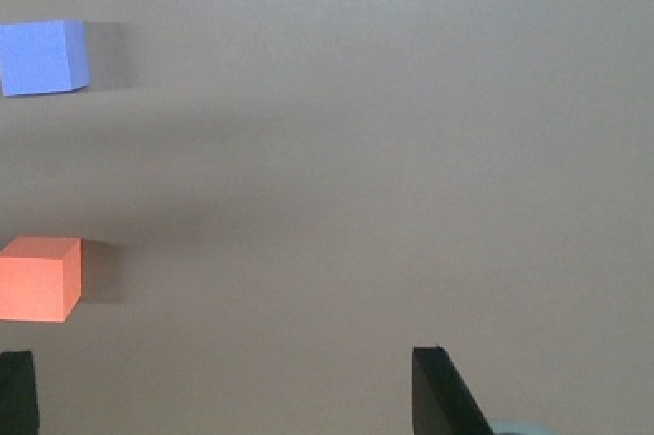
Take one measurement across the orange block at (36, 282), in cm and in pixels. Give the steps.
Physical size ≈ 7.6 cm
Edges: (35, 319), (38, 236)
Size in pixels = √((38 − 35)² + (319 − 236)²) = 83 px
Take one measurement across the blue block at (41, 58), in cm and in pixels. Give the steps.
Physical size ≈ 6.1 cm
Edges: (39, 21), (44, 94)
Size in pixels = √((44 − 39)² + (94 − 21)²) = 73 px
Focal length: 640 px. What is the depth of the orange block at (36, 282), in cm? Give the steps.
Depth = focal length × physical size ÷ size in pixels = 640 × 7.6 ÷ 83 = 58.6 cm
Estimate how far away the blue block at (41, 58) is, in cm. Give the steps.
Depth = focal length × physical size ÷ size in pixels = 640 × 6.1 ÷ 73 = 53.5 cm
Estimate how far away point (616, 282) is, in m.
0.632
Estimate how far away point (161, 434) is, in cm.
66.0
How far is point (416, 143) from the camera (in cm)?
61.0
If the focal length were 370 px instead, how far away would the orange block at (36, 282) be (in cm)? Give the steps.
Depth = focal length × physical size ÷ size in pixels = 370 × 7.6 ÷ 83 = 33.9 cm
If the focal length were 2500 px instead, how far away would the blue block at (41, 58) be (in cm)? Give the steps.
Depth = focal length × physical size ÷ size in pixels = 2500 × 6.1 ÷ 73 = 208.9 cm
